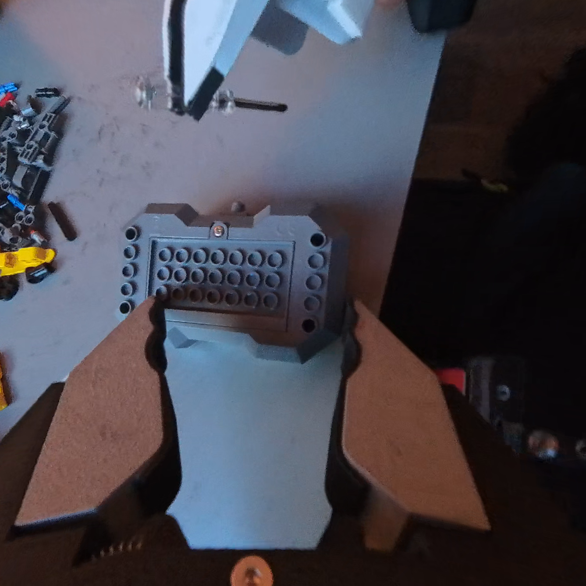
For this image, is the spot at (339, 429) less than 9.9 cm away from the camera? Reply YES or NO.
Answer:
YES
If you measured from the camera, would the spot at (86, 137) or the spot at (226, 225) be closer?
Answer:
the spot at (226, 225)
Give the depth of the spot at (132, 395) relative to the camera.
Answer:
about 7.9 cm
How far away from the viewer does the spot at (532, 238) sit?
Answer:
about 21.6 cm
how far away is the spot at (532, 238) from the spot at (86, 137)
Answer:
about 27.4 cm
